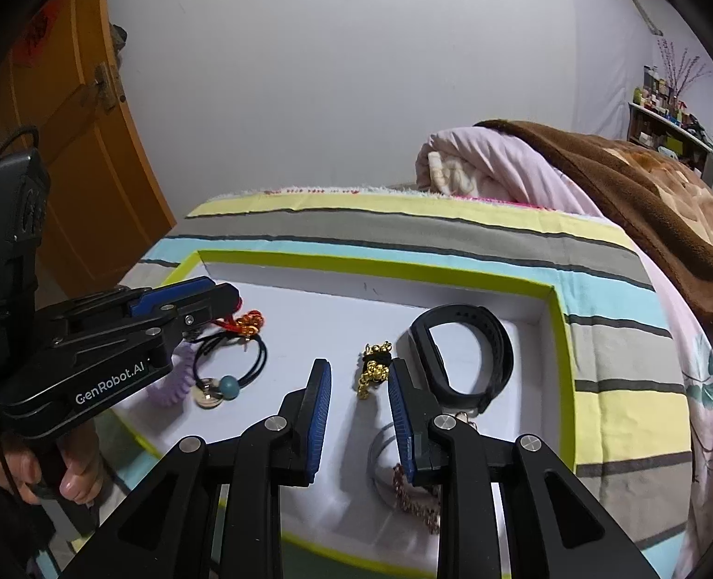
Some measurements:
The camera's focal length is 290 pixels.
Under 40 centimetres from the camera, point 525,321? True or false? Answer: True.
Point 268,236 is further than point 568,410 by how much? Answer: 18.7 centimetres.
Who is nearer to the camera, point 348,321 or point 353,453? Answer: Point 353,453.
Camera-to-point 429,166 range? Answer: 58.7 centimetres.
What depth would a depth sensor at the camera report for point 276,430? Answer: 7.3 centimetres.
